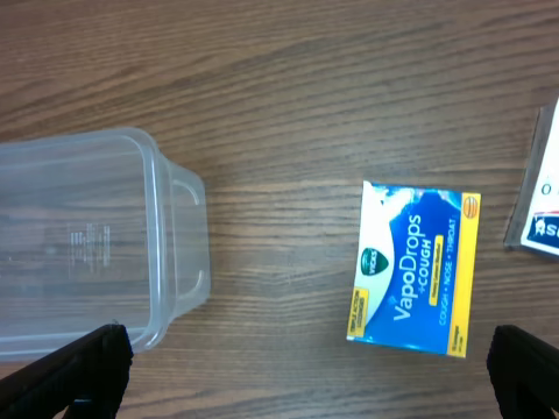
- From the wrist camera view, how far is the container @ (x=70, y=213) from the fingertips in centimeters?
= 32.3
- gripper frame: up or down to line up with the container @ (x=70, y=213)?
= down
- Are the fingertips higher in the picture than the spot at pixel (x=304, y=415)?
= yes
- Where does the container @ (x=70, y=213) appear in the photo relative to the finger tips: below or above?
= above
